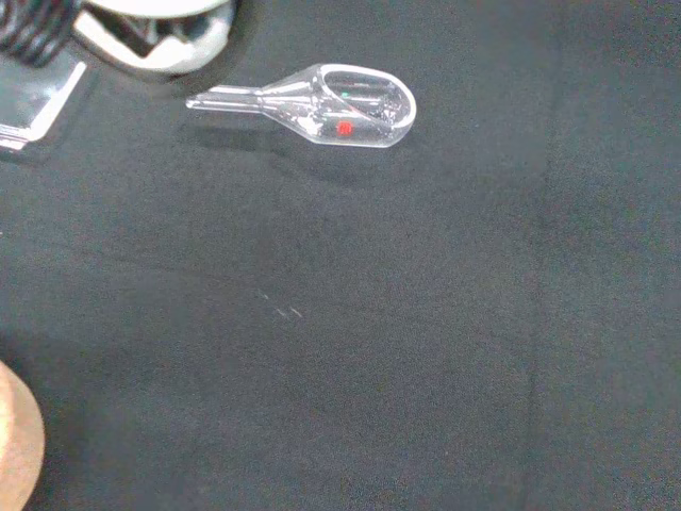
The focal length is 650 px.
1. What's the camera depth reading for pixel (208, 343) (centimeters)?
25.9 cm.
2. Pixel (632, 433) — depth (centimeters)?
24.8 cm.
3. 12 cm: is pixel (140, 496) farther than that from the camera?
Yes.
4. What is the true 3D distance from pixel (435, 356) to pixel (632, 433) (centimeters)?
7.8 cm.
